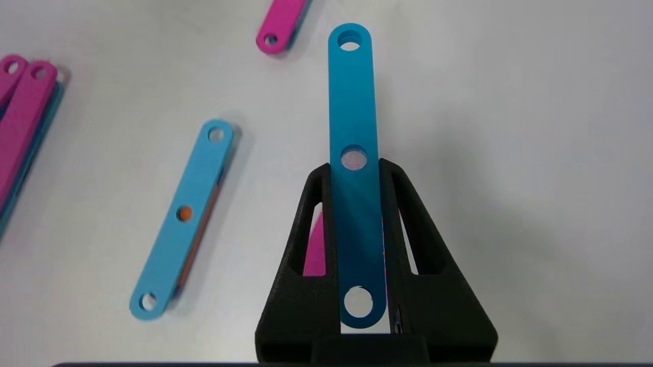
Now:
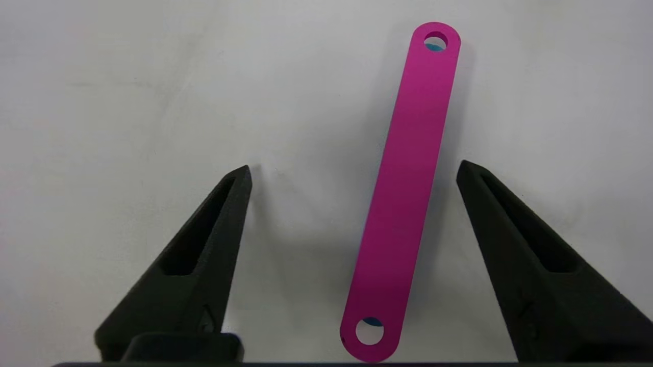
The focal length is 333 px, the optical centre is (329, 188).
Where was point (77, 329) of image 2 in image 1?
[120, 49]
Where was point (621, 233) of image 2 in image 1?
[422, 16]
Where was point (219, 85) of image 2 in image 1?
out of view
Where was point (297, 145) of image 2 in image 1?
out of view
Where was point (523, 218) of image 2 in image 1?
on the gripper
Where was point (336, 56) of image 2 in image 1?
out of view
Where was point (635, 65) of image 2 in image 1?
out of view
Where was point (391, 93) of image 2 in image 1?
out of view
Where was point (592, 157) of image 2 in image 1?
out of view
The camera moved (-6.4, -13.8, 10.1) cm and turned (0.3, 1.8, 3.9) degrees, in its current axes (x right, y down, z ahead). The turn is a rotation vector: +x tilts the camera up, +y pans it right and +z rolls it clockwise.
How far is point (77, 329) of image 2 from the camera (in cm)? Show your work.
Same point in image 1: (120, 49)
Lens distortion: small
With the camera's turn undone = (120, 49) rotated by (-0.3, -1.8, -3.9) degrees = (96, 63)
Disparity in y = 63 - 329 = -266 px
Pixels from centre = 63 - 188 = -125 px
Depth = (focal length × move down - pixels from centre × move ahead) / disparity = (333 × (-13.8) - (-125) × 10.1) / (-266) = (-4595.4 - (-1262.5)) / (-266) = -3332.9 / (-266) = 12.5 cm
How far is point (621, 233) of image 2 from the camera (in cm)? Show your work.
Same point in image 1: (422, 16)
Lens distortion: small
With the camera's turn undone = (422, 16) rotated by (-0.3, -1.8, -3.9) degrees = (399, 14)
Disparity in x = 399 - 621 = -222 px
Pixels from centre = 399 - 329 = 70 px
Depth = (focal length × move right - pixels from centre × move ahead) / disparity = (333 × (-6.4) - 70 × 10.1) / (-222) = (-2131.2 - 707) / (-222) = -2838.2 / (-222) = 12.8 cm
